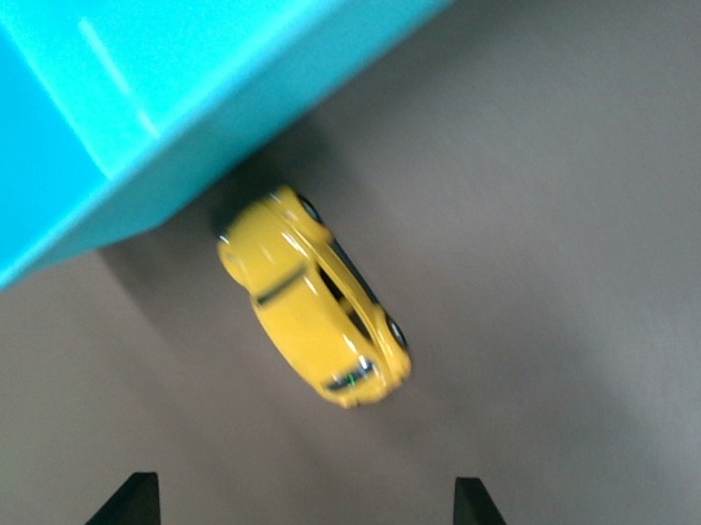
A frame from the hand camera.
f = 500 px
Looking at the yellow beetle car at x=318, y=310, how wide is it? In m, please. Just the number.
0.049
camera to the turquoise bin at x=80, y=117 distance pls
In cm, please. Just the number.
24.0
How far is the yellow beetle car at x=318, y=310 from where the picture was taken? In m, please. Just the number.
0.211
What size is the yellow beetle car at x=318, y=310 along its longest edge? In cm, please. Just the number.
10.4
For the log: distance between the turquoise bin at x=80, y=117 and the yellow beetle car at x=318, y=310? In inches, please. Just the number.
6.0
